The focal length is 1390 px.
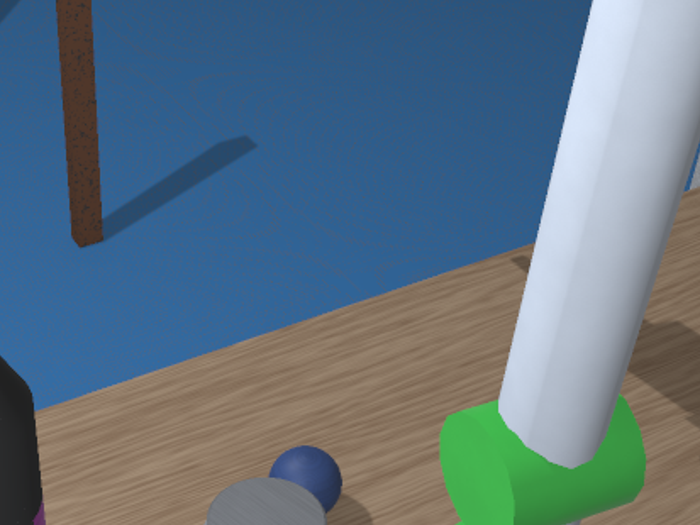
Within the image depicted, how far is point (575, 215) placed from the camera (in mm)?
768

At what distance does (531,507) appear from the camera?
2.863 feet

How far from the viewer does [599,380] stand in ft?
2.735

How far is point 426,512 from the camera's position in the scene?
1.080 m

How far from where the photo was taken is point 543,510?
0.879 meters

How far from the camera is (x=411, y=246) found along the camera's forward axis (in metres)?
2.968

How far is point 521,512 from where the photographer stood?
870 millimetres
